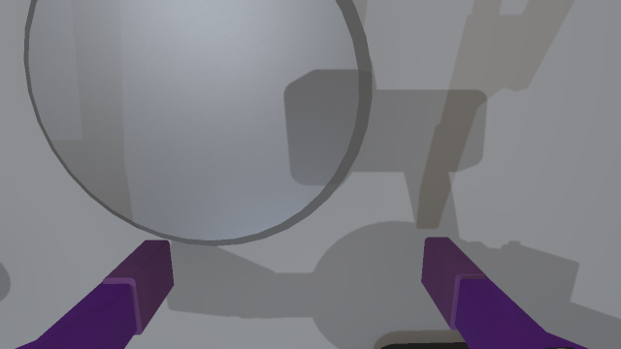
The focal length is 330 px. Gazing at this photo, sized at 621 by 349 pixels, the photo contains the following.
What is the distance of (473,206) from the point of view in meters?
0.13

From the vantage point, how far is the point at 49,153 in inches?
4.65

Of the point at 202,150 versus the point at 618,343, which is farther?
the point at 618,343

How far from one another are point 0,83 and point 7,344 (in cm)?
11.1

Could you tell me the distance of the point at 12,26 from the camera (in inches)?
4.16

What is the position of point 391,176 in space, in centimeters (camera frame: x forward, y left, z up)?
(12.4, -3.0, -0.1)

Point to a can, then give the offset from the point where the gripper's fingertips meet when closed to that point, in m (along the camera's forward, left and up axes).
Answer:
[202,108], offset (-0.037, 0.022, 0.047)

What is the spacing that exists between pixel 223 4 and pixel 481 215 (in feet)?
0.38

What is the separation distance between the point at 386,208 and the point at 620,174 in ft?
0.29

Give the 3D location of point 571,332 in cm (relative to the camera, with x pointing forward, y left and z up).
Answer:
(14.8, -11.6, -7.0)

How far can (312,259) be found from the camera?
0.13 metres

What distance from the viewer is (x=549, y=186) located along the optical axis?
0.13 meters

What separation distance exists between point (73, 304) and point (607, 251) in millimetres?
220

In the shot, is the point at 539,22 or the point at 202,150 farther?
the point at 539,22

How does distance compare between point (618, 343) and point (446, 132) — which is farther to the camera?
point (618, 343)

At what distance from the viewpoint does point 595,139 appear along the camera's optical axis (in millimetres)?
122

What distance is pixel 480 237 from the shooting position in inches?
5.22

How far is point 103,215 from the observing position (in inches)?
4.95
